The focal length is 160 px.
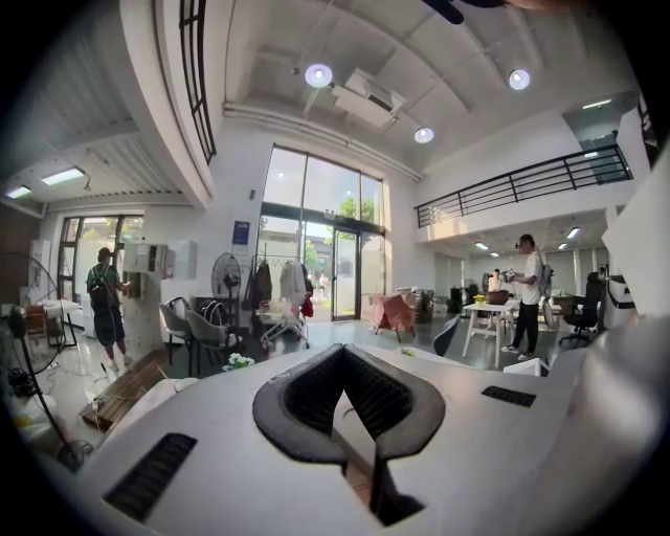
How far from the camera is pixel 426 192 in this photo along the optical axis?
4.604 m

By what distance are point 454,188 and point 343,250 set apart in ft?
12.243

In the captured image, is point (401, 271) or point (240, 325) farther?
point (401, 271)

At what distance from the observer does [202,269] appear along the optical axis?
235.4 cm

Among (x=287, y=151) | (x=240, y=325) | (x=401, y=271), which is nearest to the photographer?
(x=240, y=325)

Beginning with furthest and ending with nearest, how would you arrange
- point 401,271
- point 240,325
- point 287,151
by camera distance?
point 401,271, point 287,151, point 240,325

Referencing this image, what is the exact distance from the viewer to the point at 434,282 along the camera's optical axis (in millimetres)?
5263

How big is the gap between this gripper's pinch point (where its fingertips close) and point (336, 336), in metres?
3.028

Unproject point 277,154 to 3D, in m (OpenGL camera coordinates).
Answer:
(-1.537, 2.786, -3.316)

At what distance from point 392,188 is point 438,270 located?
341.4 cm

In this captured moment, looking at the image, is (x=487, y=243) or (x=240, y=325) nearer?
(x=240, y=325)

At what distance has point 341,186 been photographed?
4.117 m

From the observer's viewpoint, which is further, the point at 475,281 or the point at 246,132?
the point at 475,281

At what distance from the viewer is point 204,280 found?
236.2 centimetres

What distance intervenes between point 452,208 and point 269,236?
193.65 inches

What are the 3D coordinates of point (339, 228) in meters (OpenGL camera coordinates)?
(-0.001, 0.969, -4.024)

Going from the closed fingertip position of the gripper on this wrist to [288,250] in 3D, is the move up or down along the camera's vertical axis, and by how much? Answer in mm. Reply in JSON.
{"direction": "up", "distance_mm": 391}

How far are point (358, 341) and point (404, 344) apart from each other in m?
0.796

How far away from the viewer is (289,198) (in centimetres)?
341.5

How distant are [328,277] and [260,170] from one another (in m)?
2.921

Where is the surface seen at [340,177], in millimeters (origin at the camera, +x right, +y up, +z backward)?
(27, 2502, -4117)

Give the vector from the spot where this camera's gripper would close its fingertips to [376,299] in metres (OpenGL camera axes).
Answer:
(0.705, -0.607, -2.895)

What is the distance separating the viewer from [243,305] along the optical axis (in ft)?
8.575

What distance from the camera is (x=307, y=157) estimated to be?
366.9 centimetres

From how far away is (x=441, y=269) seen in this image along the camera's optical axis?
550.1 centimetres

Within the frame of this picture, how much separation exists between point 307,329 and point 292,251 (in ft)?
5.586

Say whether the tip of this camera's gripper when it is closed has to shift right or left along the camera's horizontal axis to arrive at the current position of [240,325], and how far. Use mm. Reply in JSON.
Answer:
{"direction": "left", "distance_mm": 1864}
